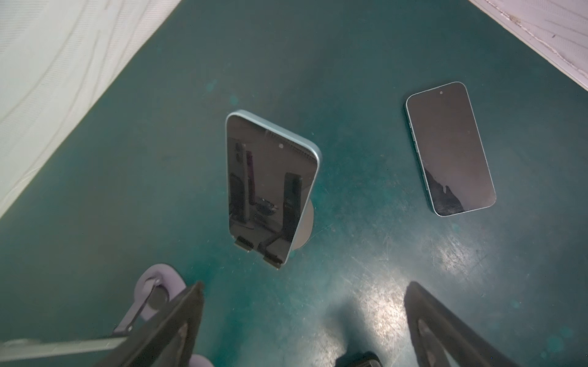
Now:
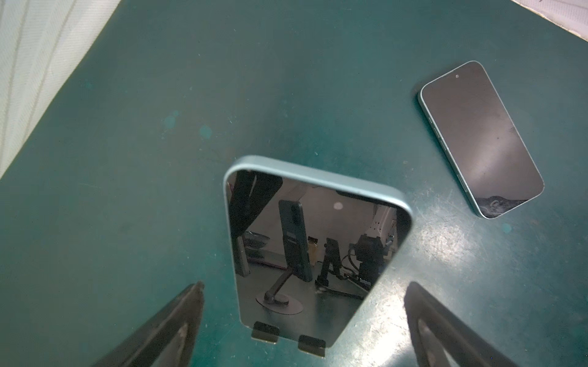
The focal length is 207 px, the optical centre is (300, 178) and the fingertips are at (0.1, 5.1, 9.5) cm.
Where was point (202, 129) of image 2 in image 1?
[231, 97]
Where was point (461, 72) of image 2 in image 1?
[446, 89]
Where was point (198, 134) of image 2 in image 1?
[228, 101]
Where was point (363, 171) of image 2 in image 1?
[346, 155]
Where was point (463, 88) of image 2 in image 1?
[444, 103]
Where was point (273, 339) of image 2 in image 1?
[248, 248]
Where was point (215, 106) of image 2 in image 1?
[244, 81]
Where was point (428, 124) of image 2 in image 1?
[408, 128]
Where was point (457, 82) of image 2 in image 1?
[440, 97]
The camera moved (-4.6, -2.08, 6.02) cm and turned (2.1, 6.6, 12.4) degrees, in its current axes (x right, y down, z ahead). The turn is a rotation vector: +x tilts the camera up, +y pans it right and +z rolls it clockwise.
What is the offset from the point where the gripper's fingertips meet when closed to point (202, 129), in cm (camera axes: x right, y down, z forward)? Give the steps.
Match in image 1: (231, 97)
Lens distortion: small, but non-square pixels can throw off triangulation
Depth ≈ 24.0 cm
Right of the camera ≈ -11.5 cm
Down from the camera ≈ -5.3 cm
From the fingertips = (right, down, depth) - fingertips = (-11.5, -5.3, 24.0) - (0.1, 5.1, 9.5) = (-11.6, -10.4, 14.5) cm
Between the fingers? no
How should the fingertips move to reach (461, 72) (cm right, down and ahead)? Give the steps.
Match in image 1: (446, 89)
Lens distortion: small
Without the rotation = (446, 89) rotated by (-2.1, -6.6, -12.4) degrees = (392, 79)
Shift in x = 392 - 461 = -69 px
Pixels from centre = 392 - 300 = 92 px
Depth = (focal length × move right - pixels from centre × move ahead) / shift = (207 × (-4.6) - 92 × 6.02) / (-69) = (-952.2 - 553.84) / (-69) = -1506.04 / (-69) = 21.8 cm
Right of the camera ≈ 17.0 cm
Down from the camera ≈ -10.6 cm
From the fingertips = (right, down, depth) - fingertips = (17.0, -10.6, 21.8) - (0.1, 5.1, 9.5) = (16.9, -15.7, 12.3) cm
Between the fingers? no
